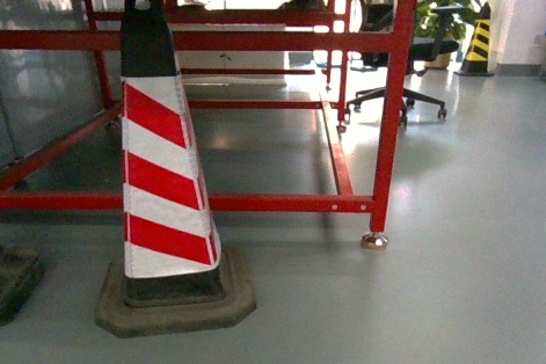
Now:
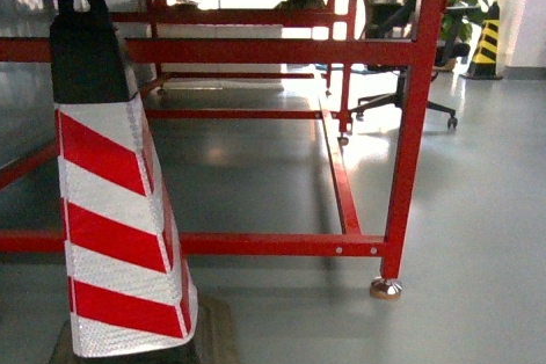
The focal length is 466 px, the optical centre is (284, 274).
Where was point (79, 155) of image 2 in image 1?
[138, 116]
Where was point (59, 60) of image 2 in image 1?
[126, 45]
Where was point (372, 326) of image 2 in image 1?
[362, 268]
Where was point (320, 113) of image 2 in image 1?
[320, 103]
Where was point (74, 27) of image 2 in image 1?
[138, 20]
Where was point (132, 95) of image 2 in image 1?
[177, 72]
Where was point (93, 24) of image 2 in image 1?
[152, 18]
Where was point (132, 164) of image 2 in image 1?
[177, 123]
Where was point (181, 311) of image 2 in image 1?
[210, 242]
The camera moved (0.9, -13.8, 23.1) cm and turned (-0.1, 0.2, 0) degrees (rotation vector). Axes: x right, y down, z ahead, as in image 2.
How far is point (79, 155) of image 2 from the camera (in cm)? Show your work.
Same point in image 1: (138, 116)
Lens distortion: small
Corrected for the turn = (138, 116) rotated by (0.1, -0.2, 0) degrees = (136, 115)
Parallax in x = 136 - 79 = 57 px
Pixels from centre = 136 - 284 = -148 px
Depth = (focal length * move right - pixels from centre * move ahead) / parallax = (466 * 0.9 - (-148) * 23.1) / 57 = (419.4 - (-3418.8)) / 57 = 3838.2 / 57 = 67.3 cm
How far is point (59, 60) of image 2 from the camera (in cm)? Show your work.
Same point in image 1: (126, 45)
Lens distortion: small
Corrected for the turn = (126, 45) rotated by (0.1, -0.2, 0) degrees = (124, 44)
Parallax in x = 124 - 59 = 65 px
Pixels from centre = 124 - 284 = -160 px
Depth = (focal length * move right - pixels from centre * move ahead) / parallax = (466 * 0.9 - (-160) * 23.1) / 65 = (419.4 - (-3696)) / 65 = 4115.4 / 65 = 63.3 cm
